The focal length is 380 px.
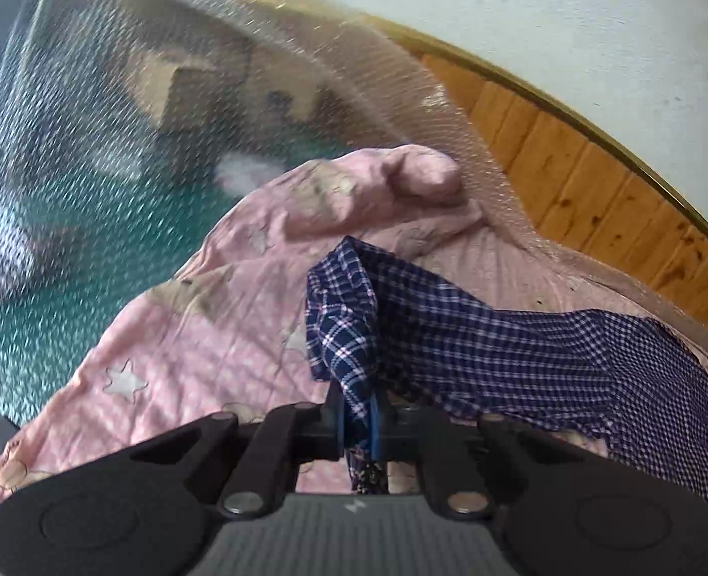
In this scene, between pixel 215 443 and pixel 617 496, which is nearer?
pixel 617 496

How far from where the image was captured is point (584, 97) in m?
0.417

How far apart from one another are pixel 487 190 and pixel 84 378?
1.623 ft

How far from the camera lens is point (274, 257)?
0.308 metres

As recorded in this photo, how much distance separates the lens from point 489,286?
0.422m

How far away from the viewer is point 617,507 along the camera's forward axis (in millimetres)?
47

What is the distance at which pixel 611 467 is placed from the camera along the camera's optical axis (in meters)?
0.059

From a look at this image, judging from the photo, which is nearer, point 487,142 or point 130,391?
point 130,391

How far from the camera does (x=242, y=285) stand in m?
0.278

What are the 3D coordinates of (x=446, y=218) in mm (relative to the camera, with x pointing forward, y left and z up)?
(441, -112, 84)

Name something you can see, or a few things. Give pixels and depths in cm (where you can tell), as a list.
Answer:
- navy checked garment (532, 348)
- pink star-print sheet (192, 324): 23.7 cm

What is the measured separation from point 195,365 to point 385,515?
0.195 meters

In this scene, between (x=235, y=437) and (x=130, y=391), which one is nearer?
(x=235, y=437)

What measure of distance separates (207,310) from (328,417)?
0.178m

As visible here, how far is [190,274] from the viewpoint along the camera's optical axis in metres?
0.279

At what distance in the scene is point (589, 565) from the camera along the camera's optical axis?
0.036 metres

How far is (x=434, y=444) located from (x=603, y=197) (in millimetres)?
575

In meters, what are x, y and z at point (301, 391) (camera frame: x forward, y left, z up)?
(0.238, 0.034, -0.067)
